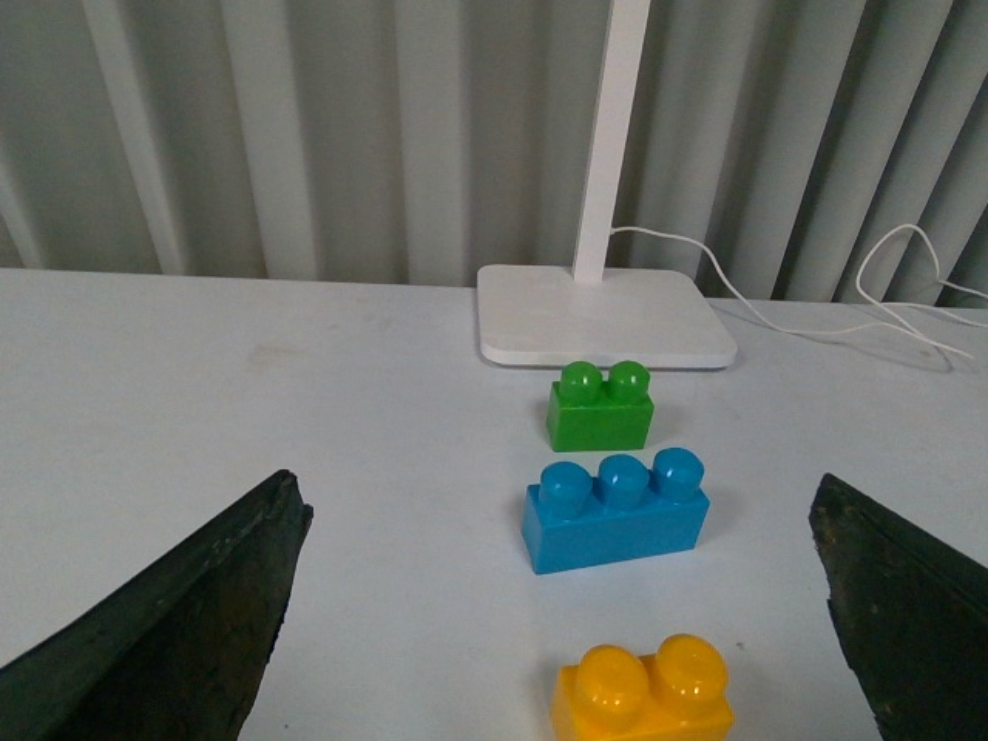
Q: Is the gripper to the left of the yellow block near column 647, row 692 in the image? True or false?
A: True
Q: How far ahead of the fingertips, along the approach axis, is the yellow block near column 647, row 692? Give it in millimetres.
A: About 57 millimetres.
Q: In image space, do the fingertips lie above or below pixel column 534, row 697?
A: Above.
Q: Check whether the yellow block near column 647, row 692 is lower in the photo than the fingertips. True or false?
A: True.
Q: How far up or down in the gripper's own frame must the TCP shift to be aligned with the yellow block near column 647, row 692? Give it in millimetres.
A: 143 millimetres down.
